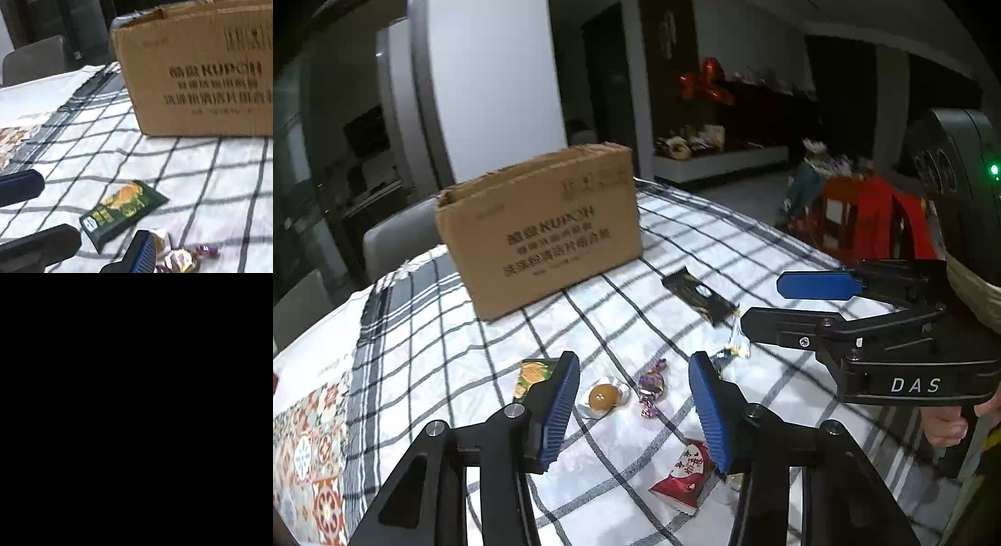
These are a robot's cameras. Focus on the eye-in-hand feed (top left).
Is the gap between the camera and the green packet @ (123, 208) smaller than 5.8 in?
nope

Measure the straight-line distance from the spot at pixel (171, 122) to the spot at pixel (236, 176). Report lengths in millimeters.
roughly 115 mm

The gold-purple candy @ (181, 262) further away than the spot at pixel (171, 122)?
nope

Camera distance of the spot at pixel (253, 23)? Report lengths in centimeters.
roughly 26.0 cm

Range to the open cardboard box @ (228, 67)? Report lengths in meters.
roughly 0.299 m

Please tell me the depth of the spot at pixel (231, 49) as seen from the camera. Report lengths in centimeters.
roughly 28.6 cm

